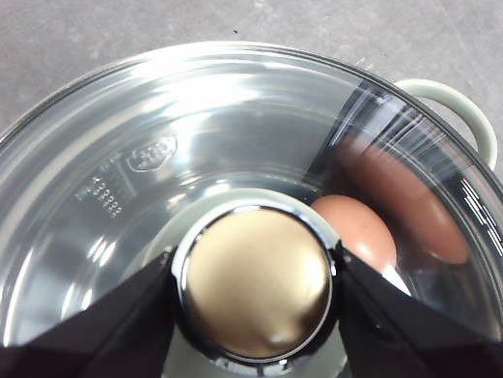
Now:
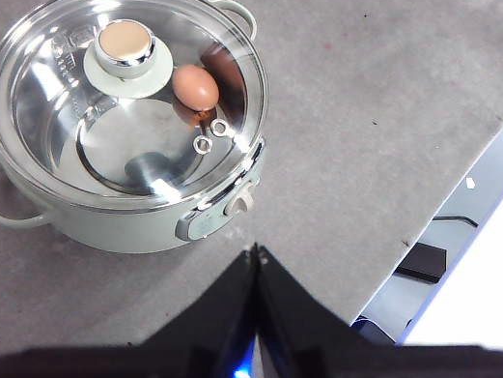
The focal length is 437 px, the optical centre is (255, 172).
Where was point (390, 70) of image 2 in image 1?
out of view
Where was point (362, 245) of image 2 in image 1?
out of view
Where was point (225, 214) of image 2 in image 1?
out of view
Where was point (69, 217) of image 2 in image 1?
out of view
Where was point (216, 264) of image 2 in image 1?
out of view
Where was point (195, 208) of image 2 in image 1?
out of view
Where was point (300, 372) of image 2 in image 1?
on the gripper
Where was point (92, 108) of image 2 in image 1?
hidden
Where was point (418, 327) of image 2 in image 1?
out of view
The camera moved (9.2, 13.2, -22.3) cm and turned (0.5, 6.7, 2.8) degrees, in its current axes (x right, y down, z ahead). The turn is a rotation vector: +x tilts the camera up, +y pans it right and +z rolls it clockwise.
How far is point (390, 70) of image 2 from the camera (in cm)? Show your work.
Match in image 1: out of view, so can't triangulate
Depth by eye ≈ 62.1 cm
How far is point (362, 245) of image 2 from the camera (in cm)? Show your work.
Match in image 1: out of view, so can't triangulate
Depth by eye ≈ 50.6 cm
